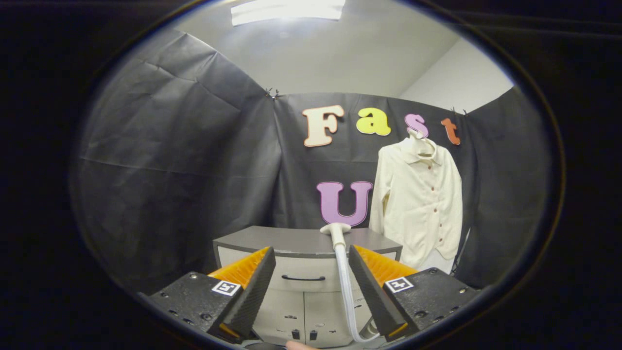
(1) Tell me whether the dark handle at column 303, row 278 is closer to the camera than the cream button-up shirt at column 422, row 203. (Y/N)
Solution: Y
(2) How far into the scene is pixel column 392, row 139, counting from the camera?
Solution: From the viewpoint of this photo, pixel column 392, row 139 is 36.3 inches away.
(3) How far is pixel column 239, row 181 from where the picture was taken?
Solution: Relative to the camera, pixel column 239, row 181 sits at a depth of 25.7 inches.
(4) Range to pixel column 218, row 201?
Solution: From where the picture was taken, pixel column 218, row 201 is about 22.1 inches away.
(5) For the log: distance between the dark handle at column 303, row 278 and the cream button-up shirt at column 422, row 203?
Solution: From the dark handle at column 303, row 278 to the cream button-up shirt at column 422, row 203 it is 19.6 inches.
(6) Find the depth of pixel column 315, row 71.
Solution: The estimated depth of pixel column 315, row 71 from the camera is 72.3 inches.
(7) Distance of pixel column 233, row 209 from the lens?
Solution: Relative to the camera, pixel column 233, row 209 sits at a depth of 23.8 inches.
